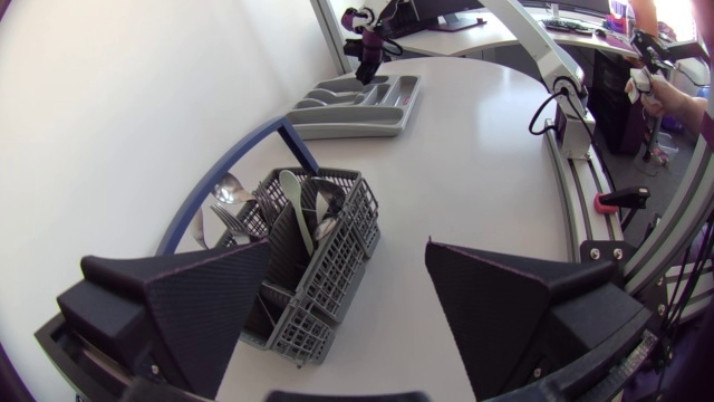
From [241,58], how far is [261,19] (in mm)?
223

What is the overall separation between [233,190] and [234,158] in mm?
103

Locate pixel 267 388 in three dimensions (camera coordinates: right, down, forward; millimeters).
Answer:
(-102, 265, 233)

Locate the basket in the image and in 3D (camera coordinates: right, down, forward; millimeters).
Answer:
(318, 262), at (-26, 76, 228)

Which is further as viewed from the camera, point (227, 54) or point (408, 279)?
point (227, 54)

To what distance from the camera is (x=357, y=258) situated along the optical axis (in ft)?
0.965

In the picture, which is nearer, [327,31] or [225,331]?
[225,331]

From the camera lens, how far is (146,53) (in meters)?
0.487

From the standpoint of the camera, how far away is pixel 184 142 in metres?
0.652

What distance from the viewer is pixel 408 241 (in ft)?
1.118

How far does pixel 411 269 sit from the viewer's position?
12.14 inches

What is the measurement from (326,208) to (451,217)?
0.193 metres

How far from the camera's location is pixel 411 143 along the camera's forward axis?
499 mm

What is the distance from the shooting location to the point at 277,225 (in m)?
0.279

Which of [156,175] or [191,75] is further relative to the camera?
[191,75]

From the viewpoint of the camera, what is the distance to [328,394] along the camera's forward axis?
21.5 cm

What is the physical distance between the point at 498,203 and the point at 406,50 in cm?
103.6

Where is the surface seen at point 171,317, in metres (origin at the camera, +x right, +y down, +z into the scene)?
(-0.040, 0.031, 0.041)
